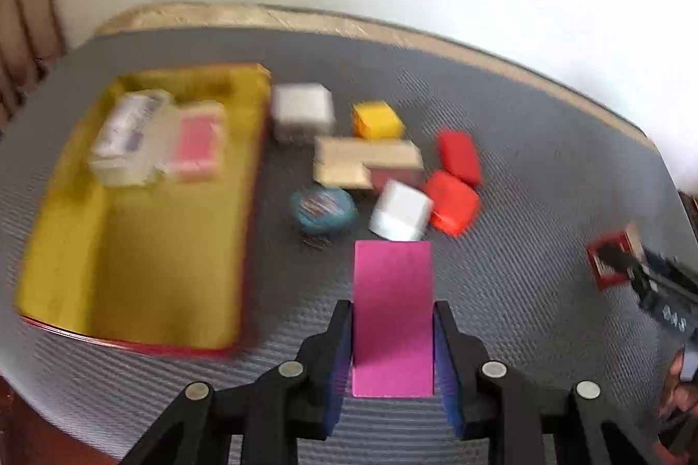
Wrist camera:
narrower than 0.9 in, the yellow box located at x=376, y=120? No.
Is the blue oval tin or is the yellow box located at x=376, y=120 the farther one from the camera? The yellow box.
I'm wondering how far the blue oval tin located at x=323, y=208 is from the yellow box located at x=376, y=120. About 3.6 in.
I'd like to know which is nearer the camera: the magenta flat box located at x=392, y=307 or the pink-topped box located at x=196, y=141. The magenta flat box.
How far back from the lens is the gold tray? About 6.9 in.
